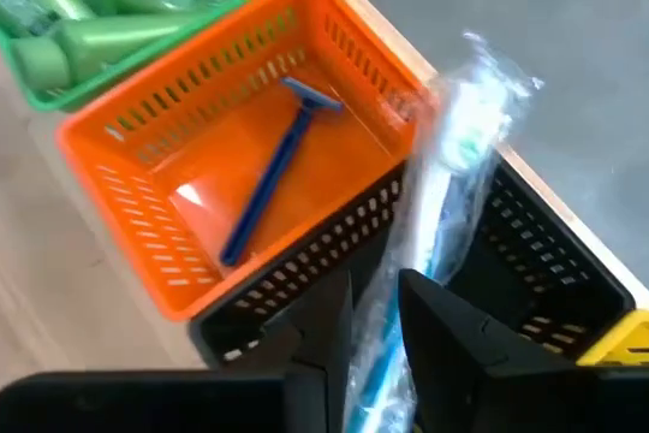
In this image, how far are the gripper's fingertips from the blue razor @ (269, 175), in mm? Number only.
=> 134
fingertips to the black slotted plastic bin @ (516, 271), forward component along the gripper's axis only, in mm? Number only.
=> 88
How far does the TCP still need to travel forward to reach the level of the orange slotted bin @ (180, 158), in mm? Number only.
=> 136
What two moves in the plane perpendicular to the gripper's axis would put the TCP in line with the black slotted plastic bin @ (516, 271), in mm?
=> right: 82, down: 45
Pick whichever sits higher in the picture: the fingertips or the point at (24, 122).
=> the point at (24, 122)
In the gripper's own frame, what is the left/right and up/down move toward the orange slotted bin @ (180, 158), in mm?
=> left: 109, up: 6
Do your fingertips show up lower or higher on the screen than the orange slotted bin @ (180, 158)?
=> lower
